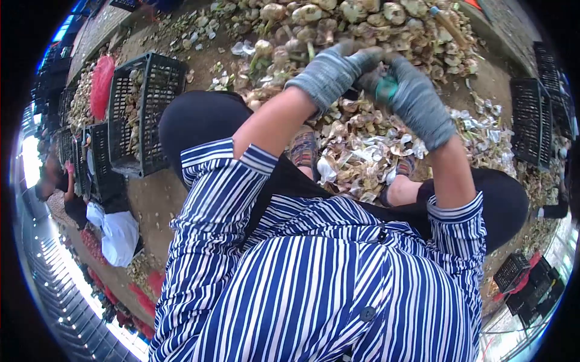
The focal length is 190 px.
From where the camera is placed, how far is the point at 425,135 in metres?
0.170

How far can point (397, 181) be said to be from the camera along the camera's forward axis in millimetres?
506

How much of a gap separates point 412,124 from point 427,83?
0.187 feet

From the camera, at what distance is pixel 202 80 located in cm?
56.6

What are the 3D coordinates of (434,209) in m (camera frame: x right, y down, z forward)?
(0.194, 0.040, 0.221)

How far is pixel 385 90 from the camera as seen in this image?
0.580 feet

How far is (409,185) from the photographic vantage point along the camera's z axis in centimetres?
45.7

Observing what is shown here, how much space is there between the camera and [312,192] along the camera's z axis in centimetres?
33.7

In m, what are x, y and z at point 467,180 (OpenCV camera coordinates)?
(0.203, -0.003, 0.161)

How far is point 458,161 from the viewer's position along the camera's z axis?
0.156 meters

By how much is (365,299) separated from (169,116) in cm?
31.5

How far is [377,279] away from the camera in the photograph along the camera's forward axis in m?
0.136

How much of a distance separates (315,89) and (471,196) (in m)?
0.238

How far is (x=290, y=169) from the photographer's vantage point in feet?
1.096

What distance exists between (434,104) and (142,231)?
1601mm

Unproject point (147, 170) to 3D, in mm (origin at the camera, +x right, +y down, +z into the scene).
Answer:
(-541, -44, 477)
